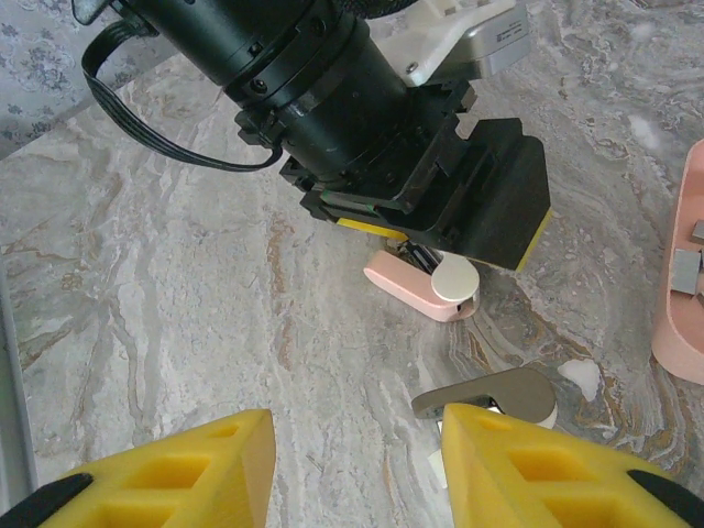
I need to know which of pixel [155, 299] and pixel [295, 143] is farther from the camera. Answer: Pixel [155, 299].
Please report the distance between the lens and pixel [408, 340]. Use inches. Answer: 10.0 inches.
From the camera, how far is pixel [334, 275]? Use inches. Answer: 11.4 inches.
